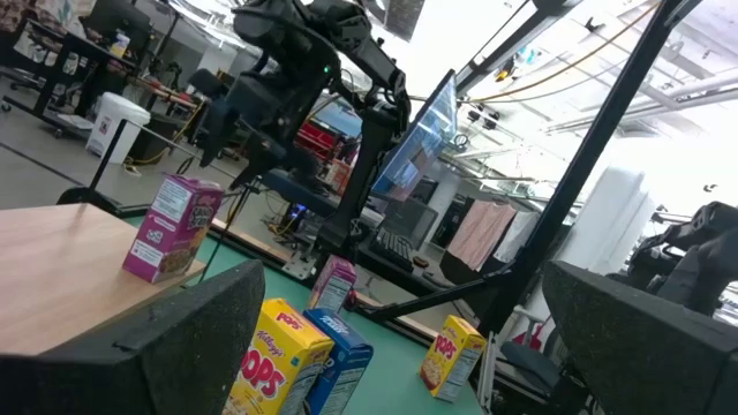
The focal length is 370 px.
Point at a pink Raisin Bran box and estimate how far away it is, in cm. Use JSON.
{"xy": [173, 231], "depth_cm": 41.5}
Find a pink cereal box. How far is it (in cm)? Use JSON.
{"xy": [337, 278], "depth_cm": 59.8}
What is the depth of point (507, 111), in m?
4.462
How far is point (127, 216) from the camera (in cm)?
64.4
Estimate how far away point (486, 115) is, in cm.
449.3
